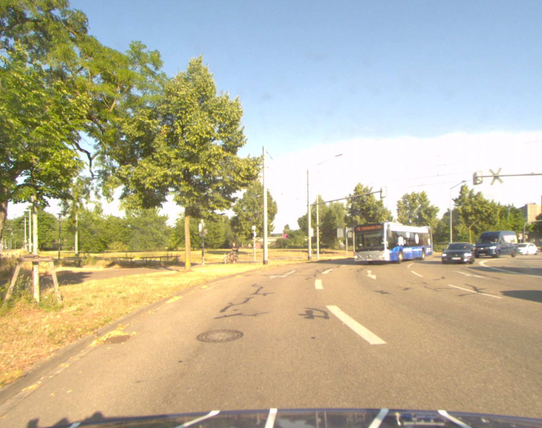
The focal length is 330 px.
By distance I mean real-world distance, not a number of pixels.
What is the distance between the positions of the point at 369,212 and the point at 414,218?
9.68 metres

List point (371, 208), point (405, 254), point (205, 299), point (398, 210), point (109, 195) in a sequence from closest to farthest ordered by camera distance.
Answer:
1. point (205, 299)
2. point (109, 195)
3. point (405, 254)
4. point (371, 208)
5. point (398, 210)

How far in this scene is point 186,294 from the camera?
34.7 ft

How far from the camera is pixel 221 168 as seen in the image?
58.5ft

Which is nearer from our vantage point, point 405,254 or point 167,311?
point 167,311

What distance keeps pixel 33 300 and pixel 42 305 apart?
0.23 meters

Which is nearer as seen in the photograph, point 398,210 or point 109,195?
point 109,195

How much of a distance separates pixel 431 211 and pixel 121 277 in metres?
40.3

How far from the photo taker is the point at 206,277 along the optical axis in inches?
602

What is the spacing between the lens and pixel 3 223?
57.5 feet

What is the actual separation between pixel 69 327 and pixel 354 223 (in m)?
37.5

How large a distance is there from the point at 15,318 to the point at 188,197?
374 inches

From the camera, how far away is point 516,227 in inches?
2619

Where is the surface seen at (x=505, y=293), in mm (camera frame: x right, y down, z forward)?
(7305, 2474, 9984)

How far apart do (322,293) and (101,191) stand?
13811 millimetres

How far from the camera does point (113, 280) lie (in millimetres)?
14838

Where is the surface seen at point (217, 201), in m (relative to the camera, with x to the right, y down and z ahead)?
(-2.91, -0.62, 17.85)

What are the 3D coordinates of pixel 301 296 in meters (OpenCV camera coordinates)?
(0.94, 2.61, 10.12)

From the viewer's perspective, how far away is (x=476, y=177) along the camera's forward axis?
24068mm

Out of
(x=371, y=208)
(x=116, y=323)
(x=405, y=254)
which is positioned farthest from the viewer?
(x=371, y=208)

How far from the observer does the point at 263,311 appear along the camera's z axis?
7830 mm

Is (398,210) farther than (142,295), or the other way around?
(398,210)

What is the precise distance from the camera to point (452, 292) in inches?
406
